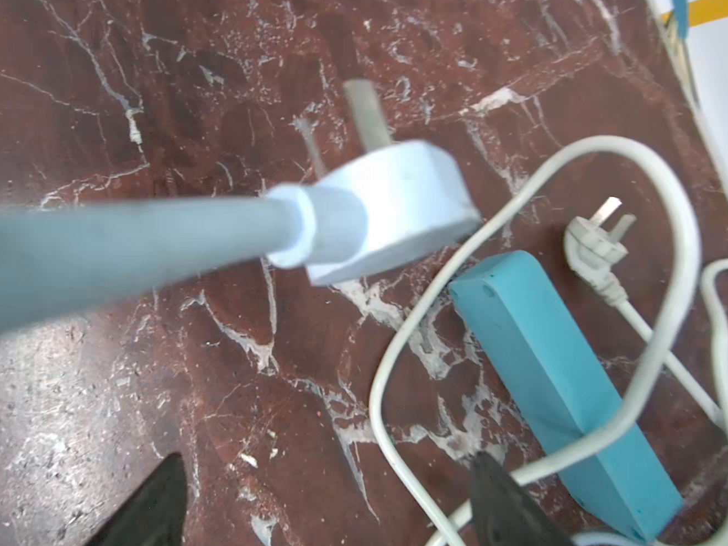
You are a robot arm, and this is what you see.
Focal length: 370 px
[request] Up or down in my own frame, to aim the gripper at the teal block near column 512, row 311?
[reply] Down
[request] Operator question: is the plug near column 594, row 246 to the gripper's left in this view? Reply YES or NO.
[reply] NO
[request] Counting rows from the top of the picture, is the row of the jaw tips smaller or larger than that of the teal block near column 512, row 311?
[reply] Larger
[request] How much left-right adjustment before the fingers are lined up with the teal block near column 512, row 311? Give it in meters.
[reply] 0.098 m to the right
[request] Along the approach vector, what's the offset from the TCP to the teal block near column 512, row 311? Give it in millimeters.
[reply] Roughly 102 mm
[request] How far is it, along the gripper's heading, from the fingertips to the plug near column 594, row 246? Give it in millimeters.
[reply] Roughly 152 mm
